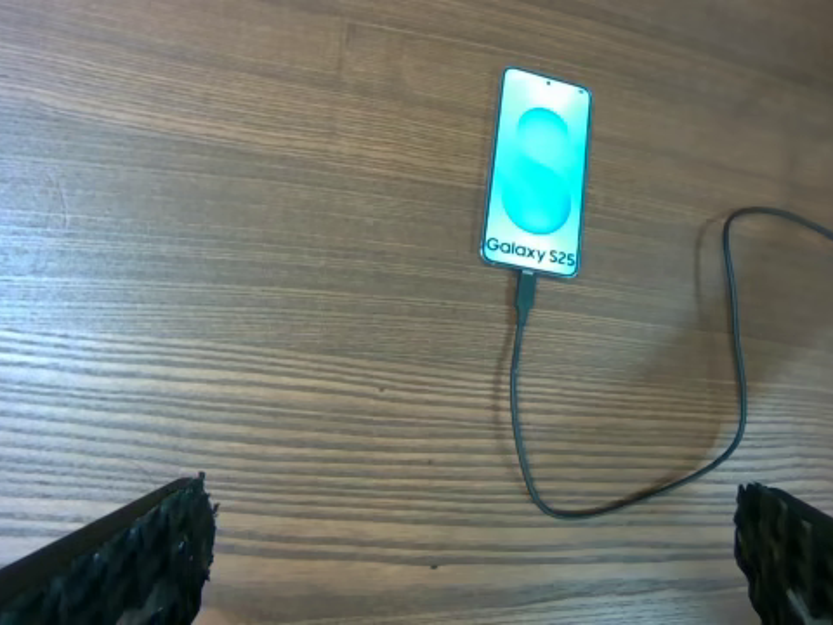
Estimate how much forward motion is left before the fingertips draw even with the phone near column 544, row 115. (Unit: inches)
13.8 in
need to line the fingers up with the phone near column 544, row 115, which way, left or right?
right
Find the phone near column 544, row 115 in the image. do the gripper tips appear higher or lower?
lower
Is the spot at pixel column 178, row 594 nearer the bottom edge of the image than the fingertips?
yes
